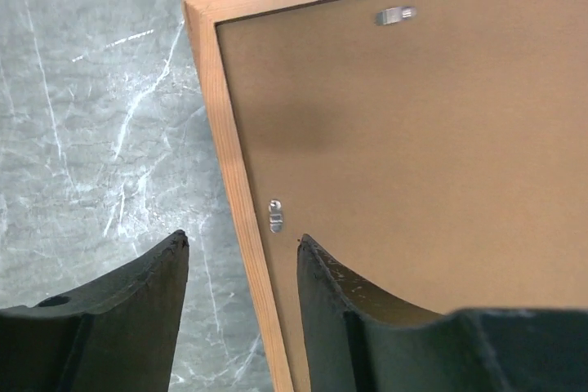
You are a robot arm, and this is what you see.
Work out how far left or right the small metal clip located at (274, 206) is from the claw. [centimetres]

right 1.7 centimetres

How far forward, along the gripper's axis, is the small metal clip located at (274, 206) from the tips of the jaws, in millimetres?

approximately 63 millimetres

